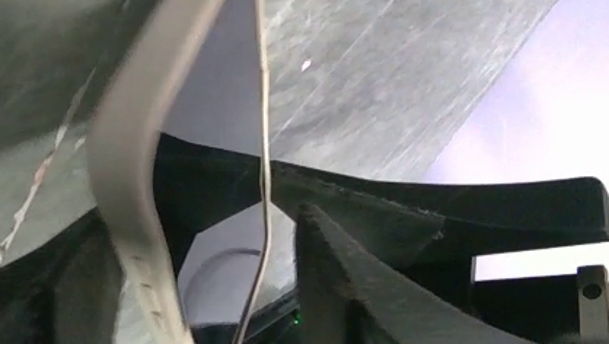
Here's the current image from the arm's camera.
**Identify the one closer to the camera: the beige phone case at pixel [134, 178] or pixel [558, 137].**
Should be the beige phone case at pixel [134, 178].

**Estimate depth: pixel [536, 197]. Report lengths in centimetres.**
Roughly 23.1 centimetres.

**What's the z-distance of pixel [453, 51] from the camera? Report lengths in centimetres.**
The camera is 44.1 centimetres from pixel [453, 51].

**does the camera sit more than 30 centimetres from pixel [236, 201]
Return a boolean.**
false

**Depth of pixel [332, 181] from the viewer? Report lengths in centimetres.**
Roughly 22.6 centimetres.

